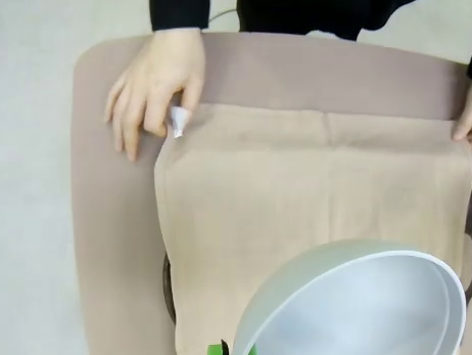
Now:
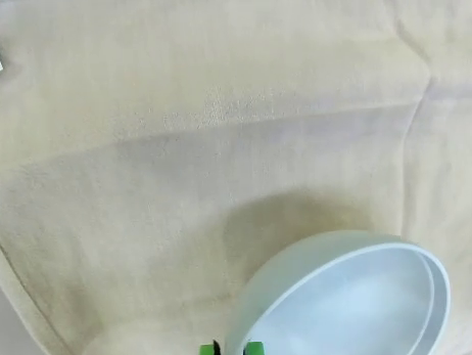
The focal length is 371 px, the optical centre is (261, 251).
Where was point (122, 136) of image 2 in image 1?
[227, 159]
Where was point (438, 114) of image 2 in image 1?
[351, 175]
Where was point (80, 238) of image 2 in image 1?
[198, 193]
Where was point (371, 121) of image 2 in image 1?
[320, 174]
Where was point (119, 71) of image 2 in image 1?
[229, 137]
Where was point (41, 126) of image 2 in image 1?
[196, 148]
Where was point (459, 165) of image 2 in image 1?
[364, 201]
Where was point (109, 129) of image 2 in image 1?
[223, 155]
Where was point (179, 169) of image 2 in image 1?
[243, 177]
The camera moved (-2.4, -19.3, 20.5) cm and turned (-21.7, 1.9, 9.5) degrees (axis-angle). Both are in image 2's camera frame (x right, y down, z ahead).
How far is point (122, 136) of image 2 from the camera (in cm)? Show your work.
Match in image 1: (227, 159)
Lens distortion: too large to triangulate
Depth by eye ≈ 13.7 cm
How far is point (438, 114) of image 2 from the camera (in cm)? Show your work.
Match in image 1: (351, 175)
Lens distortion: too large to triangulate
Depth by eye ≈ 16.7 cm
